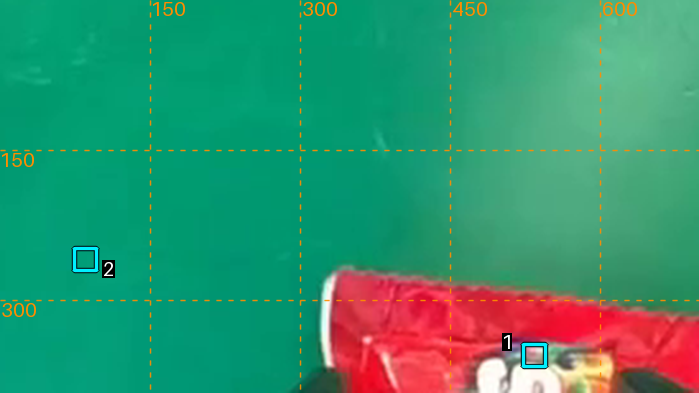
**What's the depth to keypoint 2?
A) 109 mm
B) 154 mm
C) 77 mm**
B

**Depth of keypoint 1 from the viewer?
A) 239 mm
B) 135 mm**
B

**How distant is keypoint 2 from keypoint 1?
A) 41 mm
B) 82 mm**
B

